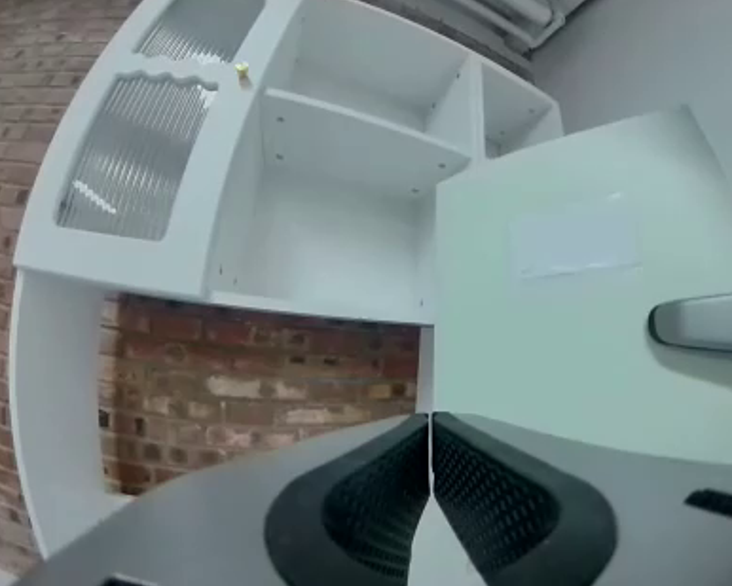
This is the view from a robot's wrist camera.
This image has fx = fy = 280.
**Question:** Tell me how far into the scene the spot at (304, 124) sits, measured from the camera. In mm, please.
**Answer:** around 459 mm

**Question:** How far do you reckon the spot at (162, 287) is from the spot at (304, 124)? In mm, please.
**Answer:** around 341 mm

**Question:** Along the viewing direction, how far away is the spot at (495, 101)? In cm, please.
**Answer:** around 63.3 cm

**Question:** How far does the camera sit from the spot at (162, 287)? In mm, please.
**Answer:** around 323 mm

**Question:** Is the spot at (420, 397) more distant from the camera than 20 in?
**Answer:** yep

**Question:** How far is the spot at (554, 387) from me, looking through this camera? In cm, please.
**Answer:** around 15.8 cm

